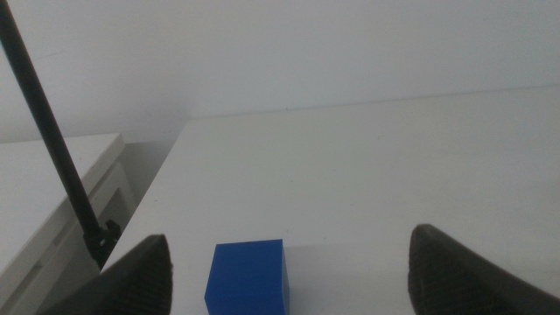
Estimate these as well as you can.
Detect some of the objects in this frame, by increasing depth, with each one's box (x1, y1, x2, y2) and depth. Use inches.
1. blue box: [205, 240, 289, 315], 10.5 in
2. white cabinet: [0, 134, 136, 315], 17.1 in
3. black pole: [0, 0, 119, 267], 19.5 in

